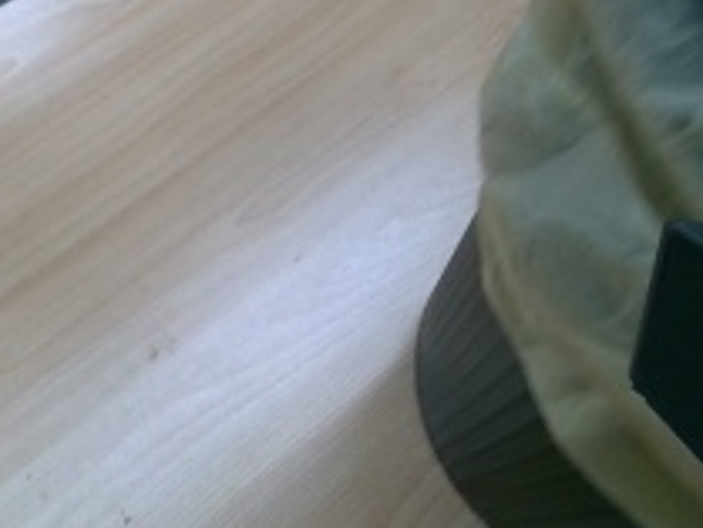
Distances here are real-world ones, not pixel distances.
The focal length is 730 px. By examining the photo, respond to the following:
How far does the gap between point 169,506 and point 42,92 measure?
0.815ft

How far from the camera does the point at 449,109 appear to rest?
0.45 metres

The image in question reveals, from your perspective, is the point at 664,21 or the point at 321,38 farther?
the point at 321,38

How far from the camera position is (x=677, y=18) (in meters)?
0.13

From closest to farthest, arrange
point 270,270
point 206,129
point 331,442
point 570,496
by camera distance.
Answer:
point 570,496 < point 331,442 < point 270,270 < point 206,129

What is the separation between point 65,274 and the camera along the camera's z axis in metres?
0.37

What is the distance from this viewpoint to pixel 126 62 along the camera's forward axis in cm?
42.8

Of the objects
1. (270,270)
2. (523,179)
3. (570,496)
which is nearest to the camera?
(523,179)

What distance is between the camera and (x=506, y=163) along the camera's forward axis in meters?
0.17

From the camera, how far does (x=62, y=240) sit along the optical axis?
37.4 centimetres

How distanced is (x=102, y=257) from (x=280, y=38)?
181 mm

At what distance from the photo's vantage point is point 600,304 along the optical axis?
0.440 feet

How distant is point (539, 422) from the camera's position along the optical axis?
0.811 ft

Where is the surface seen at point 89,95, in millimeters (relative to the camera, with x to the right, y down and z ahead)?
(-155, -99, 414)

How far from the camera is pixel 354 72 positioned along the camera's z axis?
0.45m

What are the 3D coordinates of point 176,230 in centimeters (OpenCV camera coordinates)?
(-9.5, -1.8, 38.8)

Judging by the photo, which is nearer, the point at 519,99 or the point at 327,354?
the point at 519,99

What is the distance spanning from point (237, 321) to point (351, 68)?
179mm

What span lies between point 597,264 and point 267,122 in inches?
12.51

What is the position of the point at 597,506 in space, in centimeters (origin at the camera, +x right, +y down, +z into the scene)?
(7.7, 7.8, 24.5)

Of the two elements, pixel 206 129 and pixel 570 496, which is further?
pixel 206 129

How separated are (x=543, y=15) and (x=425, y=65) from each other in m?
0.30

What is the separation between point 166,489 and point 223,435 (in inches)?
1.44
